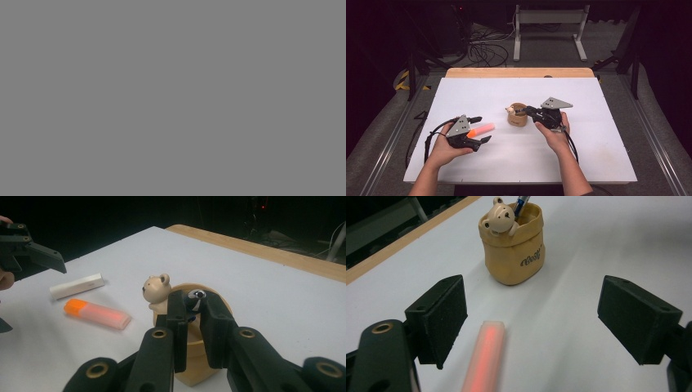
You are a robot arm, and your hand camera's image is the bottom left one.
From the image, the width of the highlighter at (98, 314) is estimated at 2.7 cm.
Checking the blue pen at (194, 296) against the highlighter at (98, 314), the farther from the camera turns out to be the highlighter.
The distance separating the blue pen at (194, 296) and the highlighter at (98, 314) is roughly 20.6 cm.
